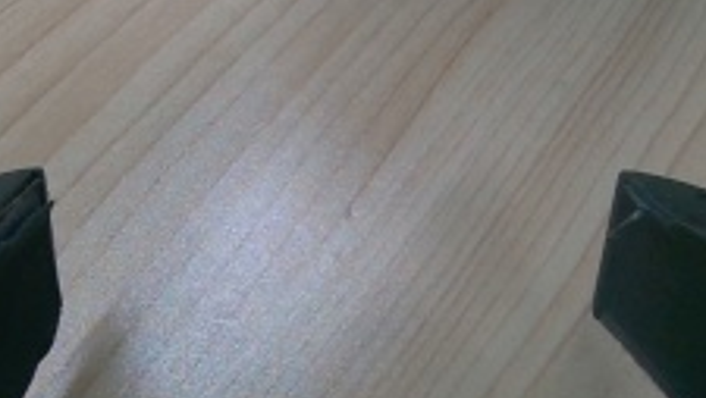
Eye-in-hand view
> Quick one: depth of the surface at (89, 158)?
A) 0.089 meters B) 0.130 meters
B
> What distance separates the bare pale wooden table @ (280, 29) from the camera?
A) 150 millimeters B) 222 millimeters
A
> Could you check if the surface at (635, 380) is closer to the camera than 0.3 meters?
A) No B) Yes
B
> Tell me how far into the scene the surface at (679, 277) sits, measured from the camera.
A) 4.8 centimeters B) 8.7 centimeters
B
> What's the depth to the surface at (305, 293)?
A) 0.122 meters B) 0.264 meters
A
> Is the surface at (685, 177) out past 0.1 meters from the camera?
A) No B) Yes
B
